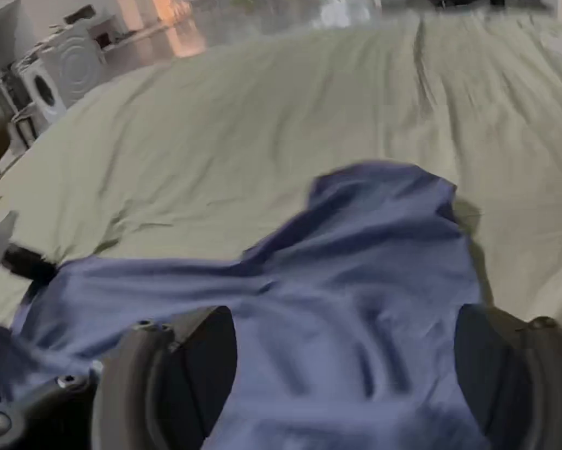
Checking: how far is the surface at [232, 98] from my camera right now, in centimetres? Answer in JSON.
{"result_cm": 59.7}
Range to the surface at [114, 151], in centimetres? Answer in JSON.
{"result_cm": 61.1}
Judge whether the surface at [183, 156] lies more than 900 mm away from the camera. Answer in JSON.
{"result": false}
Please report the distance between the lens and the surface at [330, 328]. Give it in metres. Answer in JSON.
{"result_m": 0.241}
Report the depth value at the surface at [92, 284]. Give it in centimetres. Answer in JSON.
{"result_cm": 37.0}
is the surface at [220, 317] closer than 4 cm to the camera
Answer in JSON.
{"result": false}
